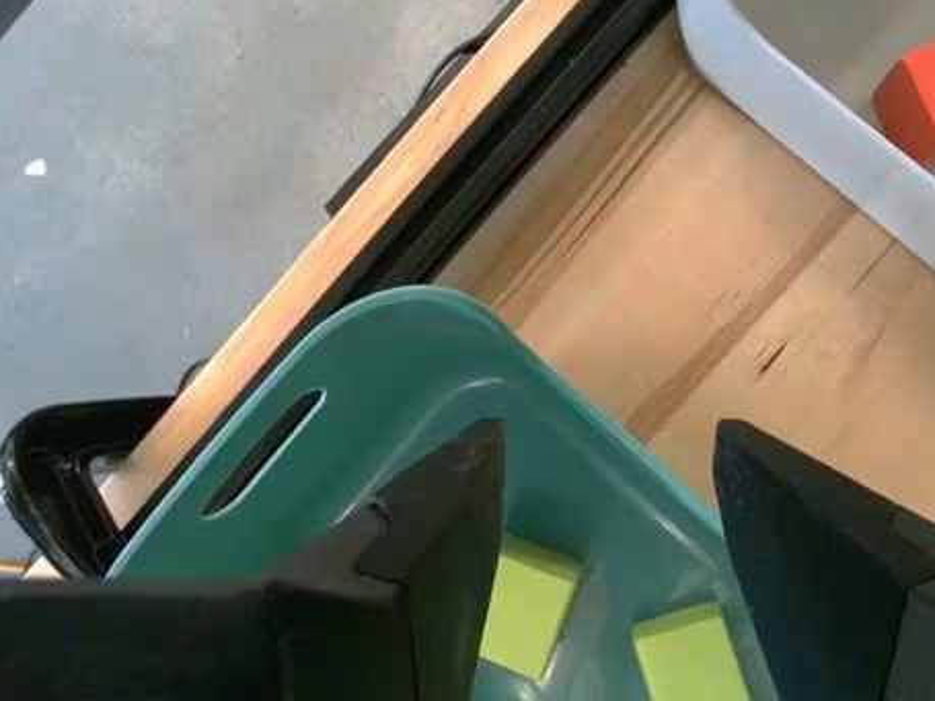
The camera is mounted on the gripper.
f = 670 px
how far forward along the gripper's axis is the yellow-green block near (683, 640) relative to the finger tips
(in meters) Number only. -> 0.063
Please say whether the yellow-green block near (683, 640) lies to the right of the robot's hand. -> Yep.
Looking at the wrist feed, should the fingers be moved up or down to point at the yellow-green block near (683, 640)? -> down
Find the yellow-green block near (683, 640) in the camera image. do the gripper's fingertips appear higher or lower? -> Higher.
